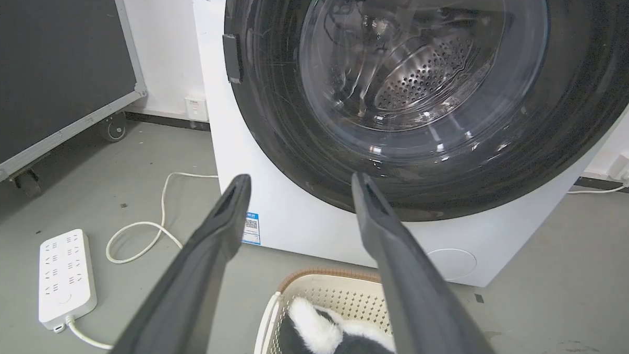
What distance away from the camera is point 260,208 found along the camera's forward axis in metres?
0.536

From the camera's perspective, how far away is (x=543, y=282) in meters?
0.633

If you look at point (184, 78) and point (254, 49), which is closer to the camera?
point (254, 49)

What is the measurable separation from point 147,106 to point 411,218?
3.894 ft

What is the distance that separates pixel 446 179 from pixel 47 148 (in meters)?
1.030

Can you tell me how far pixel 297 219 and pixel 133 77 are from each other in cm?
94.6

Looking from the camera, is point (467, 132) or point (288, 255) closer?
point (467, 132)

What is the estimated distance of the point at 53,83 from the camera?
67.2cm

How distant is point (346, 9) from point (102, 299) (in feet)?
2.349

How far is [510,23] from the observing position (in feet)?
1.000

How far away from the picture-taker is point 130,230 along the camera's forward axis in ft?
2.174

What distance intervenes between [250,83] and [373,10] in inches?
7.52

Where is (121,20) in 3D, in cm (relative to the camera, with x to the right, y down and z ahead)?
(-69.6, -56.2, 84.3)

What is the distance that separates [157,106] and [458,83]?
1.162 metres

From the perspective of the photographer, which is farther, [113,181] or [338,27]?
[113,181]

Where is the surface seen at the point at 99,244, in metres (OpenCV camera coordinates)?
(-0.548, 0.173, 0.622)

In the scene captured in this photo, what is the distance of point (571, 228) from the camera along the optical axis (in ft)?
2.574

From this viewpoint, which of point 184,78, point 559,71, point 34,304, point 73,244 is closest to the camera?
point 559,71

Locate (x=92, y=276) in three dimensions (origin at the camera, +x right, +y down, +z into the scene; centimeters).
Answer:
(-49.6, 22.4, 54.2)

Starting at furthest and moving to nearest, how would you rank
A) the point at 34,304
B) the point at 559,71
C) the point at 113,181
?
the point at 113,181 → the point at 34,304 → the point at 559,71

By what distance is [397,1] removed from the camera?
12.38 inches

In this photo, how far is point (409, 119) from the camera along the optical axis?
416 millimetres

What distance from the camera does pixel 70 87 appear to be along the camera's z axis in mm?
726
